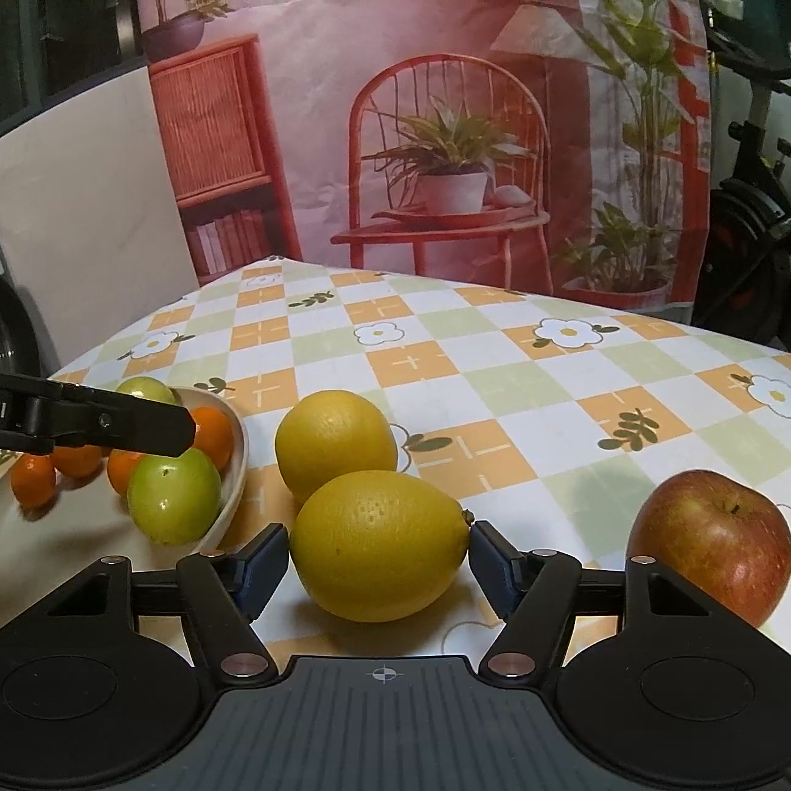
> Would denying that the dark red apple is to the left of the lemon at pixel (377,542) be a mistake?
No.
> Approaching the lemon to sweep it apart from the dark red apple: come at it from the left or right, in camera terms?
Right.
